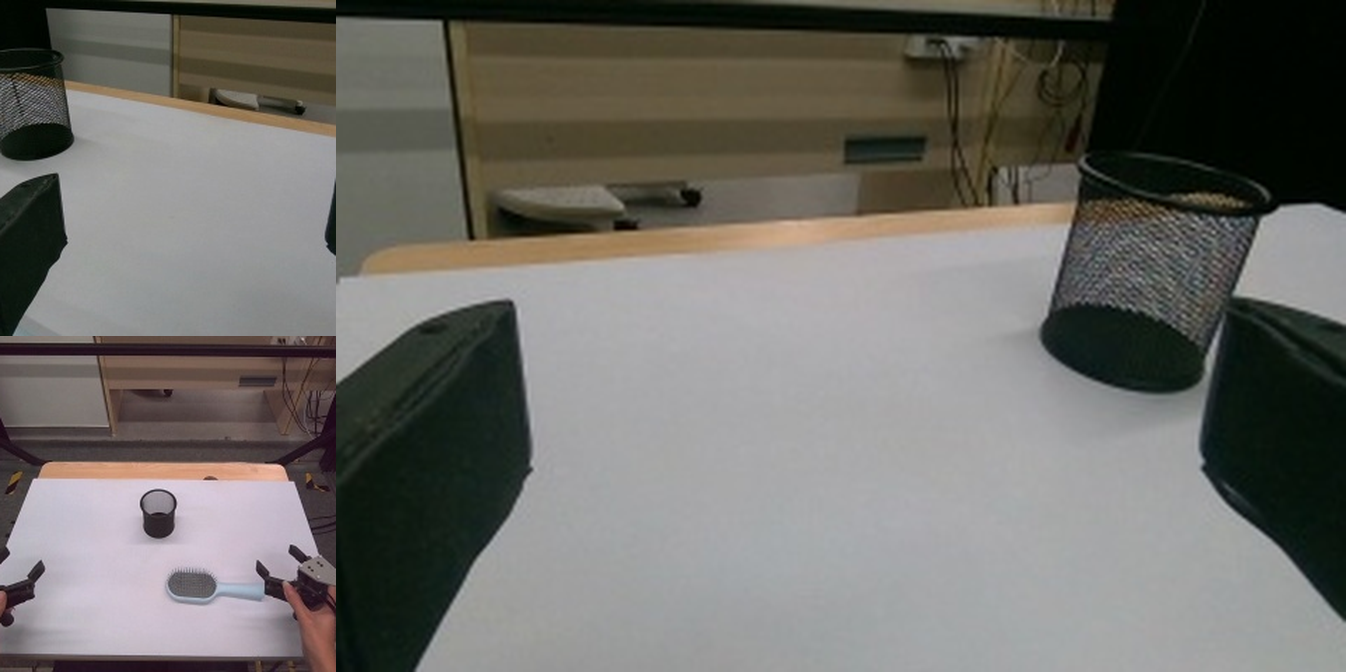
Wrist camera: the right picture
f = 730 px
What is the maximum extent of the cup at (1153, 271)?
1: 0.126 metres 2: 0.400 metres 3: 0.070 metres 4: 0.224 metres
1
